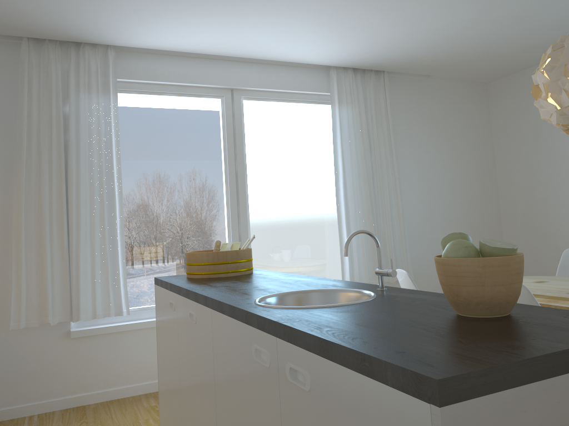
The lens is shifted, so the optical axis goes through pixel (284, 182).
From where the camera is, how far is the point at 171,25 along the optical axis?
3567 millimetres

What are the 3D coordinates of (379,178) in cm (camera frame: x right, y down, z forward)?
(92, -4, 480)

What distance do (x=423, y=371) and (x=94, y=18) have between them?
131 inches

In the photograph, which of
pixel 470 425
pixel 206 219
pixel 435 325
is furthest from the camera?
pixel 206 219

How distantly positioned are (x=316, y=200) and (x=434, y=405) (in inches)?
155

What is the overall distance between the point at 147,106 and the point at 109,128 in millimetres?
423

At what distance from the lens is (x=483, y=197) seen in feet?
17.8

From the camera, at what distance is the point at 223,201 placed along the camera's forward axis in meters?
4.28

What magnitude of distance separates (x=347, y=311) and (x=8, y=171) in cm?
312

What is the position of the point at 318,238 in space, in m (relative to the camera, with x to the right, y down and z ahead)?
(0.32, 0.54, 4.63)

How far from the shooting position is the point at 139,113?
160 inches

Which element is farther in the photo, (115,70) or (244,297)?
(115,70)

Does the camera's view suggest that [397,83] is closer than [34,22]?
No

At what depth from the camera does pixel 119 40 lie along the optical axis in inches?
149

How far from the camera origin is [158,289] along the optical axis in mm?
2784

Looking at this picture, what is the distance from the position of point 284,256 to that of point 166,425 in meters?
2.04

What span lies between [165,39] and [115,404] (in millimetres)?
2742

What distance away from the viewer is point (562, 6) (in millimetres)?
3653

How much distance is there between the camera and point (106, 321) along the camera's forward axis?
3759 millimetres

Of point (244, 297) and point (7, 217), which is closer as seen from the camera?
point (244, 297)

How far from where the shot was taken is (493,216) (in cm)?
546

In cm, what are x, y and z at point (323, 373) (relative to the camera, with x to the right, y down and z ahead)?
(8, 40, 103)

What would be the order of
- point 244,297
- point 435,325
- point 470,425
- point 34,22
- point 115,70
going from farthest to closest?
point 115,70, point 34,22, point 244,297, point 435,325, point 470,425
